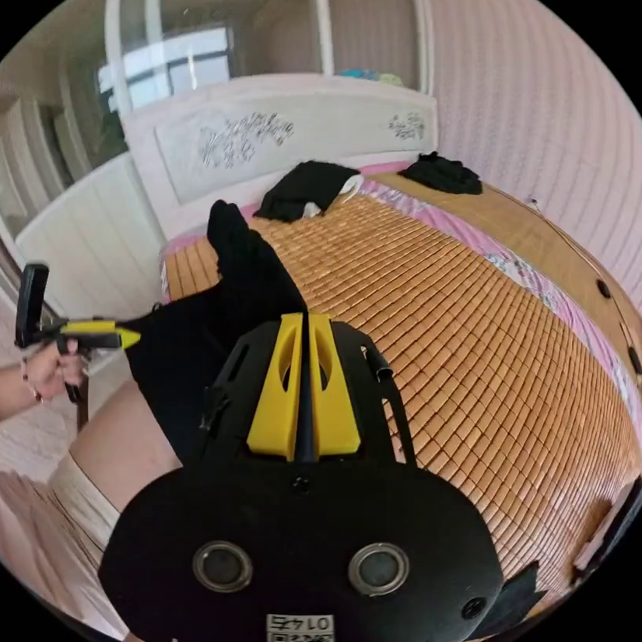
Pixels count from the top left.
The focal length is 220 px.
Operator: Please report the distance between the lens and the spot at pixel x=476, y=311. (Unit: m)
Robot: Somewhere near 0.447 m.
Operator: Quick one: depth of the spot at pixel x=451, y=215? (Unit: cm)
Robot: Somewhere near 78.5 cm.
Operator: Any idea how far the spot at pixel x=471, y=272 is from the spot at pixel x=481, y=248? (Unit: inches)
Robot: Approximately 8.9 in.
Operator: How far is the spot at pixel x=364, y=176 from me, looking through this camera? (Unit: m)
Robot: It's roughly 1.030 m from the lens.
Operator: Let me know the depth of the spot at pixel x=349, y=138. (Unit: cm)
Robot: Looks like 89.1 cm.
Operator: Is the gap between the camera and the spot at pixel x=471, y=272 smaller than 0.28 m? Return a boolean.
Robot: false
